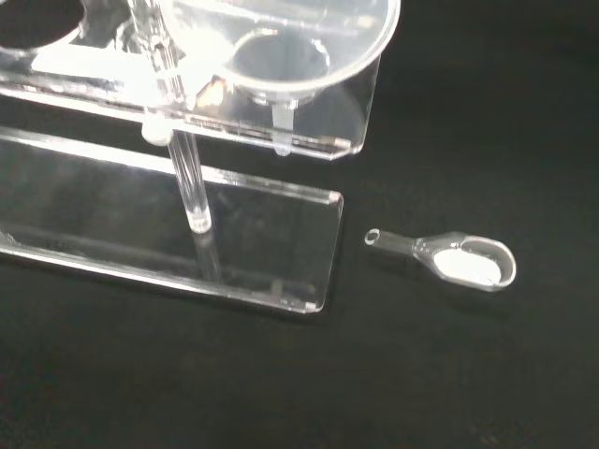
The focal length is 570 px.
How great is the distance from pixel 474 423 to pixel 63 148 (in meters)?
0.355

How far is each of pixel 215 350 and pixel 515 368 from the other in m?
0.200

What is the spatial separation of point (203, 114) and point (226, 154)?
0.670 feet

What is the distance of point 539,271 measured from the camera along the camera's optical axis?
1.370 feet

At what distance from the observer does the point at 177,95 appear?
0.249 m

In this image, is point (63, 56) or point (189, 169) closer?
point (63, 56)

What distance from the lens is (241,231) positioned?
41.8 centimetres

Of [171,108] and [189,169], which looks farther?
[189,169]

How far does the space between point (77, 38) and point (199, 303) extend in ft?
0.638

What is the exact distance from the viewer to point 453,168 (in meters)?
0.455

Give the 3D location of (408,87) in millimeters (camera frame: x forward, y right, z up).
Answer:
(491, 91, 118)

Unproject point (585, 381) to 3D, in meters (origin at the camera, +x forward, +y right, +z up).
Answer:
(0.383, 0.188, -0.104)

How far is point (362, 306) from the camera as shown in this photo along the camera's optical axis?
398 millimetres

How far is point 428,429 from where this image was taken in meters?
0.364

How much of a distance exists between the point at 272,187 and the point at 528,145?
0.212 metres

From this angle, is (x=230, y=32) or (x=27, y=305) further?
(x=27, y=305)

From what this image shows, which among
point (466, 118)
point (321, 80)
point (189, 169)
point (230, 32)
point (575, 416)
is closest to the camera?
point (321, 80)

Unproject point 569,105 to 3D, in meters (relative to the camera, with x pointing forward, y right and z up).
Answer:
(0.491, 0.227, 0.103)

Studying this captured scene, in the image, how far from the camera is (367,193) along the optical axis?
0.440m

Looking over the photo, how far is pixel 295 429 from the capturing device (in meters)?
0.359

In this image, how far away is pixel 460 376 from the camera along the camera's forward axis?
14.95 inches

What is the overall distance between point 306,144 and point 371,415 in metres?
0.203

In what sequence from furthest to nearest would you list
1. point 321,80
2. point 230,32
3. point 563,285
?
point 563,285
point 230,32
point 321,80
